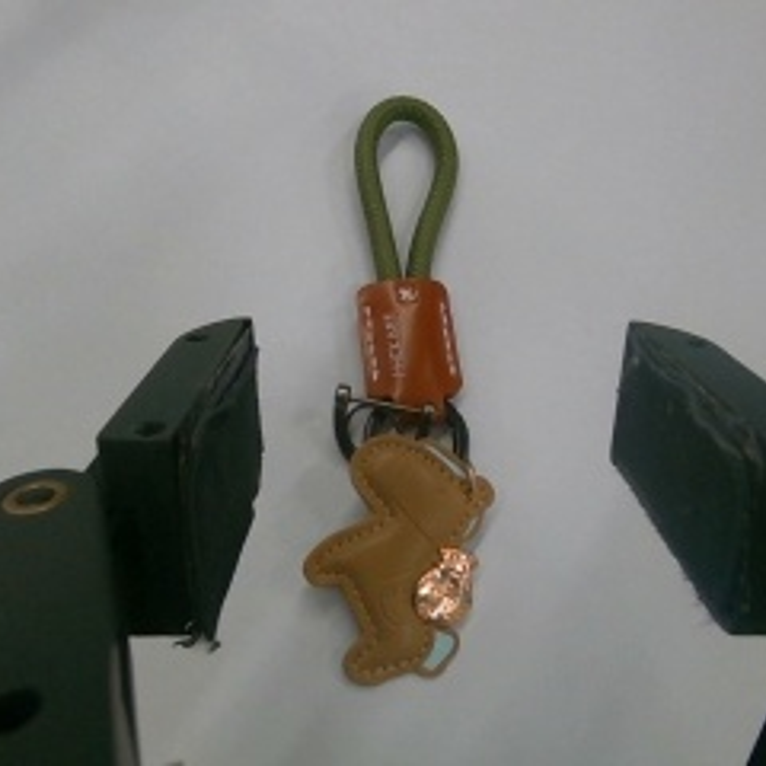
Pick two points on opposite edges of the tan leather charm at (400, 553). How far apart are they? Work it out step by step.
Real size ≈ 5.6 cm
Edge pixels: (347, 670), (446, 452)
Size in the image = √((446 - 347)² + (670 - 452)²) = 239 px
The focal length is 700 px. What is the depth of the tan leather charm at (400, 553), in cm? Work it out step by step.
Distance = focal length × real size / size in the image = 700 × 5.6 / 239 = 16.4 cm
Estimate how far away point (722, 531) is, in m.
0.082
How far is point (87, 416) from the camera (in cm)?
17.8
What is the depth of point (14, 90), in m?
0.209
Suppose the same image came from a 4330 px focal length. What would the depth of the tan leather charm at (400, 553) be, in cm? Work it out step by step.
Distance = focal length × real size / size in the image = 4330 × 5.6 / 239 = 101.5 cm
